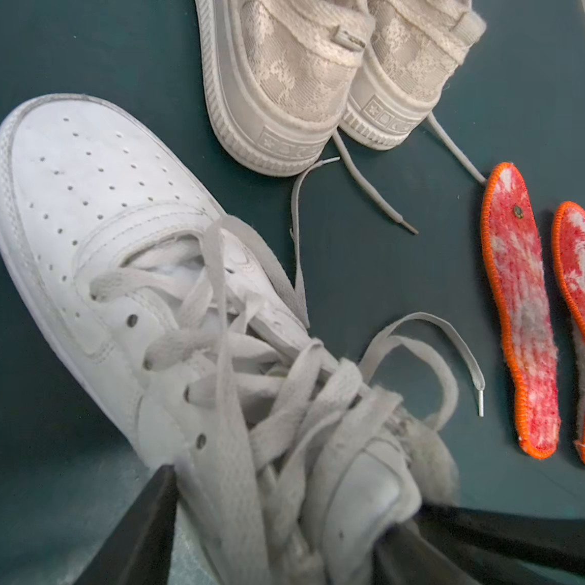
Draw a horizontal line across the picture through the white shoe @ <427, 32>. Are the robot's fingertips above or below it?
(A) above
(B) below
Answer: (B) below
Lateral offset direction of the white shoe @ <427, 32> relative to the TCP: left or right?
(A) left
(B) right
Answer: (B) right
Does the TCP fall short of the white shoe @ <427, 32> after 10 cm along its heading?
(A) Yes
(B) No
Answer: (A) Yes
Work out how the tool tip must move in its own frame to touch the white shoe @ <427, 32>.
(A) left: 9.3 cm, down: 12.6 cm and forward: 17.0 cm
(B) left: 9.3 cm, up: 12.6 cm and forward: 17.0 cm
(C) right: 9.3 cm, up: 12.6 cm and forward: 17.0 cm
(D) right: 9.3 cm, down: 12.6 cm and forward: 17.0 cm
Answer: (C) right: 9.3 cm, up: 12.6 cm and forward: 17.0 cm
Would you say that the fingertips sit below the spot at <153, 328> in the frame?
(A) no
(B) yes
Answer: (B) yes
